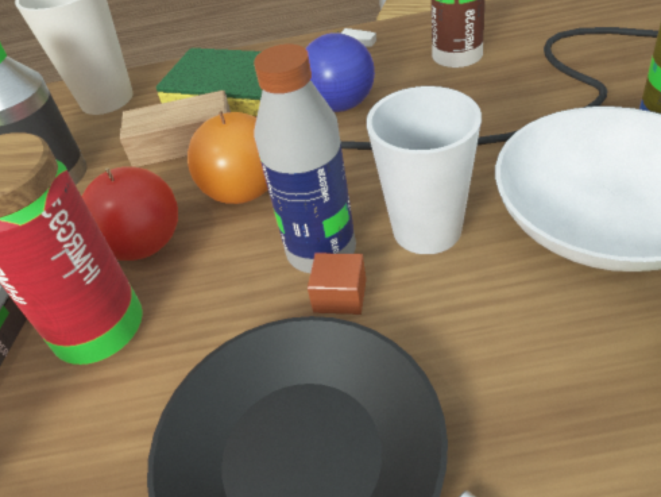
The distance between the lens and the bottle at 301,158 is 35.7 centimetres.
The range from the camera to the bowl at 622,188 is 44.0 centimetres.
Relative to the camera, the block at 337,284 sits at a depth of 38.6 centimetres.
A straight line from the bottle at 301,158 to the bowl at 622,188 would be 23.7 centimetres long.
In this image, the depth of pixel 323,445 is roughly 34.0 centimetres.
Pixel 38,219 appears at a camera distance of 31.7 centimetres.
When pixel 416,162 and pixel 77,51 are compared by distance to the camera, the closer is pixel 416,162.
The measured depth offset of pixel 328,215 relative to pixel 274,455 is 5.4 centimetres.
